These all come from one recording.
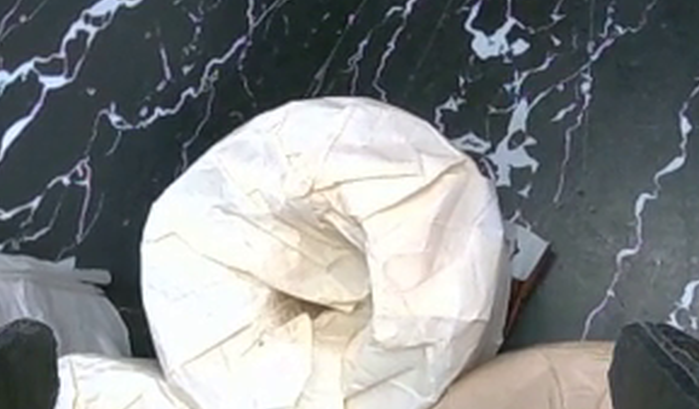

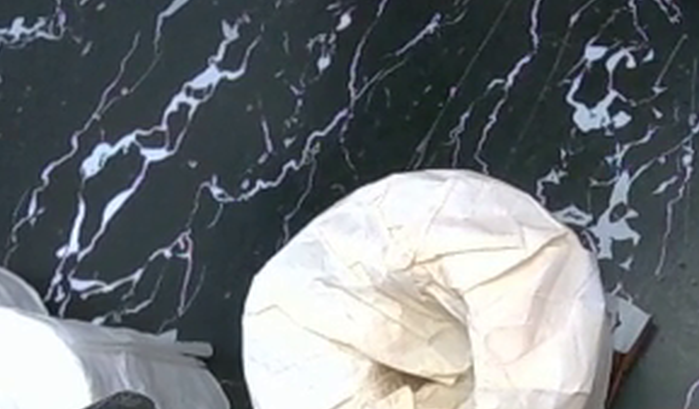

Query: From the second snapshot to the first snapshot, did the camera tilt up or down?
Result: down
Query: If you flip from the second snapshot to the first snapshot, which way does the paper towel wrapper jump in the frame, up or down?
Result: up
